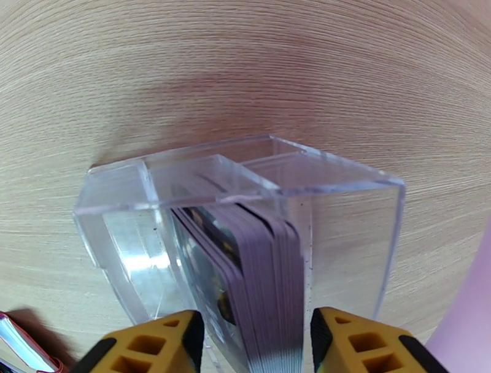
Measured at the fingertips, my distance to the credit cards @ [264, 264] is 4 centimeters.
